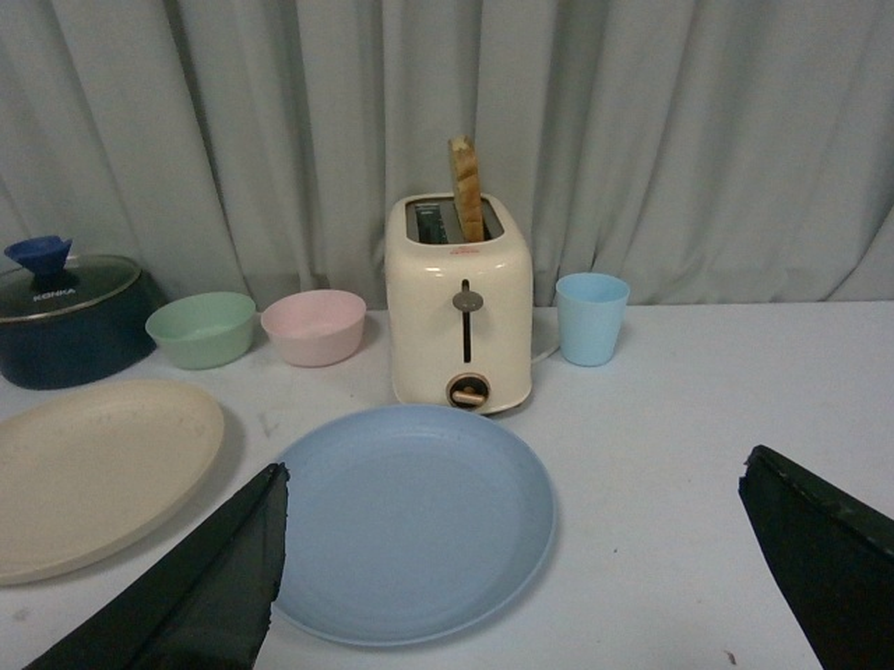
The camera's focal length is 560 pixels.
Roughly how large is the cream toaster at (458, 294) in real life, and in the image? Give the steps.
Physical size ~ 17.9 cm
Edges: (458, 222), (458, 406)
Size in pixels = 406 - 222 = 184 px
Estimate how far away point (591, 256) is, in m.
0.676
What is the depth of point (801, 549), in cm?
8.5
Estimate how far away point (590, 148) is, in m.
0.597
